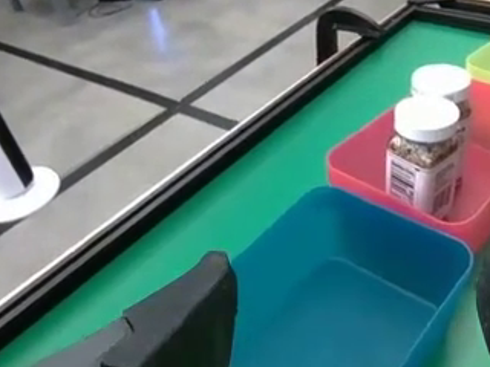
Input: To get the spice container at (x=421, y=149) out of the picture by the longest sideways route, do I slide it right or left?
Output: Left
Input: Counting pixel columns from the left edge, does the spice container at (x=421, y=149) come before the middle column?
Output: No
